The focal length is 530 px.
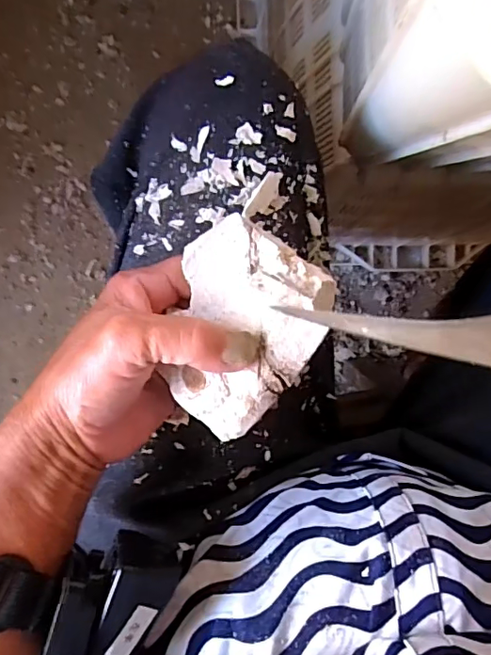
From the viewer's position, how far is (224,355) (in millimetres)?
224

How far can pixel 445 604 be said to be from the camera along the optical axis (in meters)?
0.239

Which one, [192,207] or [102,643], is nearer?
[102,643]

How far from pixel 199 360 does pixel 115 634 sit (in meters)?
0.120

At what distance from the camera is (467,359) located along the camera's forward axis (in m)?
0.220

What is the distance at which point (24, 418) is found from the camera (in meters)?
0.227

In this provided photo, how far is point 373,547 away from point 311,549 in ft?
0.100

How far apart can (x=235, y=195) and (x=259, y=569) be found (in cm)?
18.9

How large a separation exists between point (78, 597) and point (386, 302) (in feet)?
1.923

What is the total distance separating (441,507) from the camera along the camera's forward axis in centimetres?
28.7

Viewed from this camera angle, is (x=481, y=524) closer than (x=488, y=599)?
No

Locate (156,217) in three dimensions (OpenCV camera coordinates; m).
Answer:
(-0.048, -0.059, 0.282)

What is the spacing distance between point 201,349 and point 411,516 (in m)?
0.147

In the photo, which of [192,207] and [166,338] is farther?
[192,207]

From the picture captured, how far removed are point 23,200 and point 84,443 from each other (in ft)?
1.715

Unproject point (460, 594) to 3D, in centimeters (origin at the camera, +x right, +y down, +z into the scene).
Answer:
(9.9, 12.3, 24.2)

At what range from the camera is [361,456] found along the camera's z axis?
334 millimetres

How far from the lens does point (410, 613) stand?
0.780 ft

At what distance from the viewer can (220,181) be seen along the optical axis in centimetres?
26.9

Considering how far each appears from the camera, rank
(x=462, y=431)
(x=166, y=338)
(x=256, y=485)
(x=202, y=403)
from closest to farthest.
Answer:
(x=166, y=338)
(x=202, y=403)
(x=256, y=485)
(x=462, y=431)

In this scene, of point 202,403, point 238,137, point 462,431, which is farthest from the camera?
point 462,431

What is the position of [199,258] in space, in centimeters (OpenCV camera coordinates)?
(-2.1, -3.3, 24.7)

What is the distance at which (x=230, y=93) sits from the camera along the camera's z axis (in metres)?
0.268
